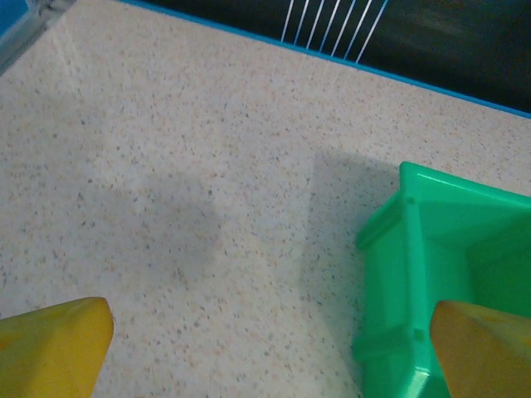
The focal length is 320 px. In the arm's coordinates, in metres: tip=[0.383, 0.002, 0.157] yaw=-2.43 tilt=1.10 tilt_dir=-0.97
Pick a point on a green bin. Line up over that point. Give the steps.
Green bin: at (449, 238)
Spot straight below the gripper: (222, 376)
Error right in the picture ≈ 0.194 m
Error up in the picture ≈ 0.116 m
Picture right, in the arm's axes = (cos(yaw), sin(yaw)) = (cos(-2.43), sin(-2.43)) = (-0.757, -0.653)
Picture up, in the arm's axes = (-sin(yaw), cos(yaw)) = (0.653, -0.757)
Move = error right · picture right + error up · picture up = 0.194 · (-0.757, -0.653) + 0.116 · (0.653, -0.757) = (-0.071, -0.214) m
Goal = tip + move = (0.383, 0.002) + (-0.071, -0.214) = (0.312, -0.212) m
Distance to move = √((-0.071)² + (-0.214)²) = 0.225 m
Lined up before the move (within 0.02 m)? 0.225 ≥ 0.02, so no
